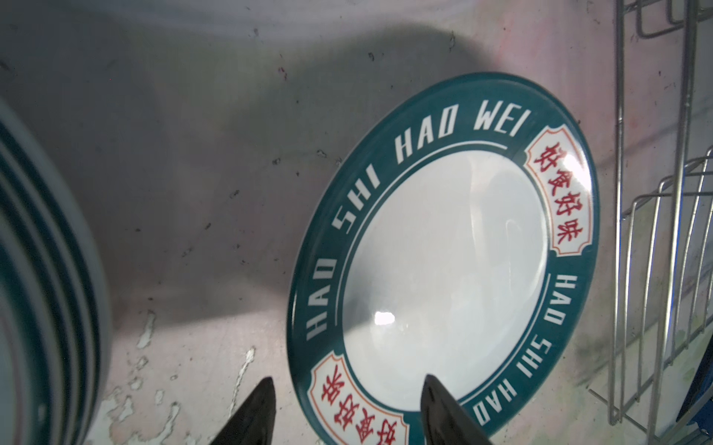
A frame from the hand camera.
How far in front of the end effector tip, along its axis, is the plate seen at (444, 267)? (in m) Answer in JSON. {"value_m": 0.058}
Whether the plate seen at (444, 267) is to the gripper's right. Answer in JSON. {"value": true}
What is the up/down distance the TCP must travel in the tool frame to align with the plate seen at (444, 267)? (in m) Answer in JSON. Use signs: + is down. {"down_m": -0.012}
